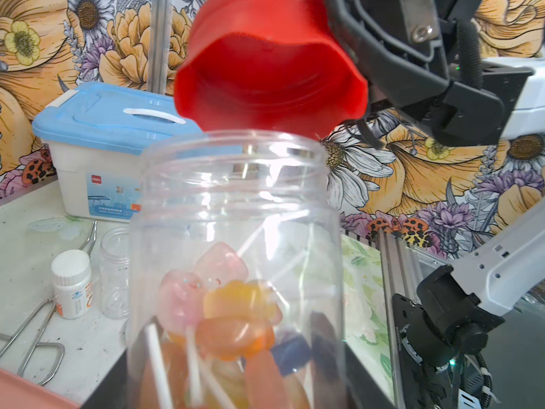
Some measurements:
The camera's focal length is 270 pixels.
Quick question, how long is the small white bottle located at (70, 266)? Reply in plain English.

The physical length of the small white bottle located at (70, 266) comes to roughly 8.9 cm.

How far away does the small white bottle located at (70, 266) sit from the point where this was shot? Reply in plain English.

The depth of the small white bottle located at (70, 266) is 33.6 cm.

